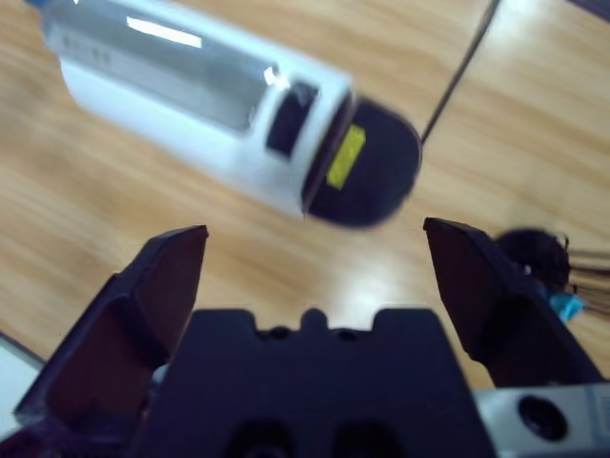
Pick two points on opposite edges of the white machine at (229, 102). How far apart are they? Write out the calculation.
Actual size ≈ 28.6 cm
Endpoints: (43, 16), (411, 186)
Size in the image = √((411 - 43)² + (186 - 16)²) = 405 px
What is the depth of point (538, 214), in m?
0.371
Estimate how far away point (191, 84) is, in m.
0.176
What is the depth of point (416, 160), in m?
0.218
